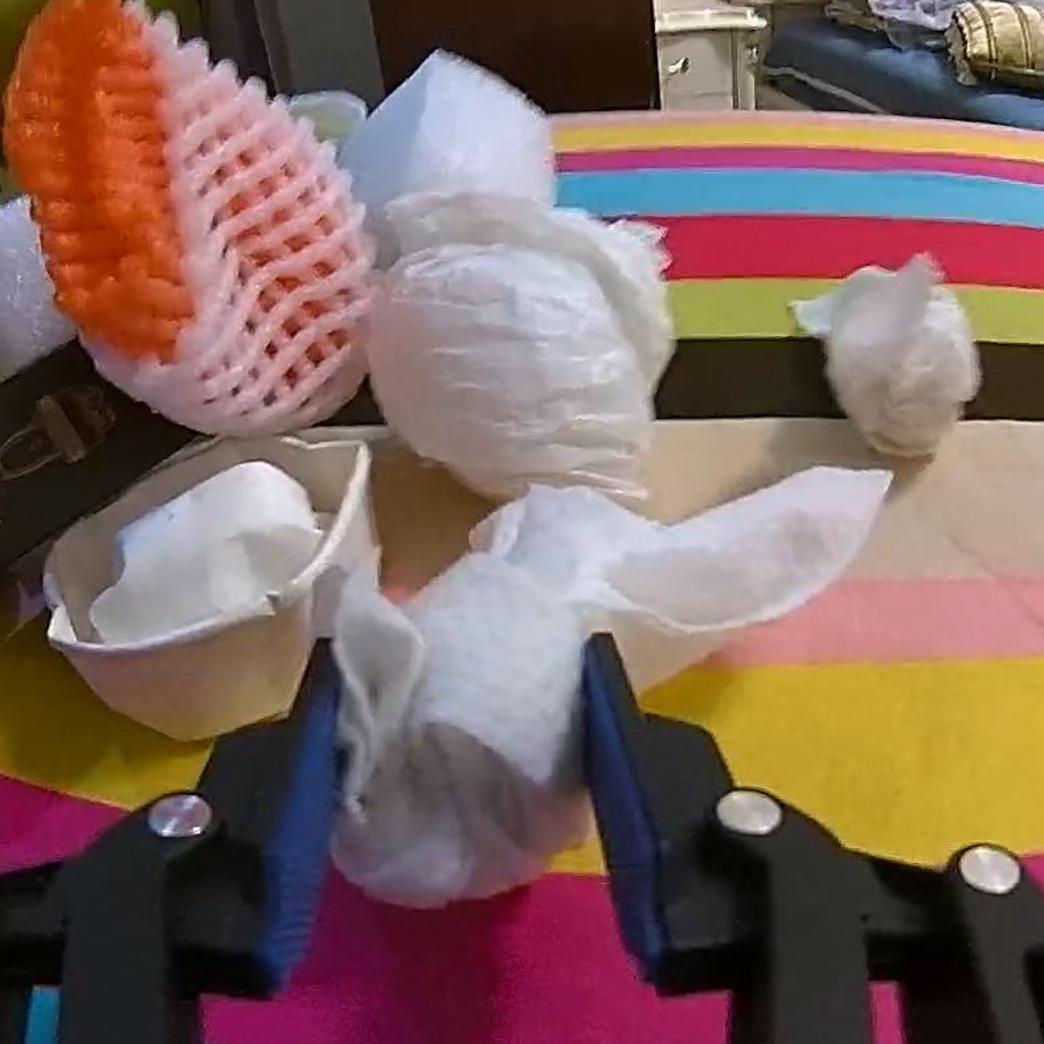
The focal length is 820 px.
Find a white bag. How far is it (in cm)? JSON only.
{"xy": [523, 328], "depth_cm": 17.4}
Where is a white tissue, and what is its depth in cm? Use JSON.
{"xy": [905, 371], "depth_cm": 17.5}
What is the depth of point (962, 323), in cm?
17.8
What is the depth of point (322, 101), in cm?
31.7
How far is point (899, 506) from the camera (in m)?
0.184
